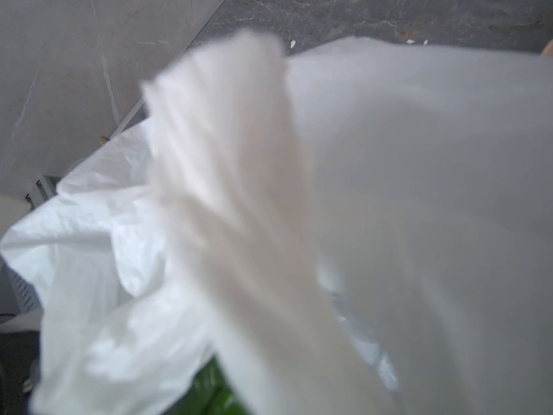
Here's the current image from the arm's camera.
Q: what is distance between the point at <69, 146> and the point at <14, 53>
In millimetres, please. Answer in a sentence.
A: The actual distance between the point at <69, 146> and the point at <14, 53> is close to 145 millimetres.
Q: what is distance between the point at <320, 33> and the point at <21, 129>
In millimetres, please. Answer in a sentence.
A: The actual distance between the point at <320, 33> and the point at <21, 129> is close to 458 millimetres.
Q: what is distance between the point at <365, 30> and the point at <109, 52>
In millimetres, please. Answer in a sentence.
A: The actual distance between the point at <365, 30> and the point at <109, 52> is close to 377 millimetres.
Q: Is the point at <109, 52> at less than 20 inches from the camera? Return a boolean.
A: True
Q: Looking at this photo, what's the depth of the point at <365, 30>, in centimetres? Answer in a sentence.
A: The estimated depth of the point at <365, 30> from the camera is 27.8 centimetres.
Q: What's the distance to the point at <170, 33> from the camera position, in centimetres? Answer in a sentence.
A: From the lens, the point at <170, 33> is about 39.5 centimetres away.
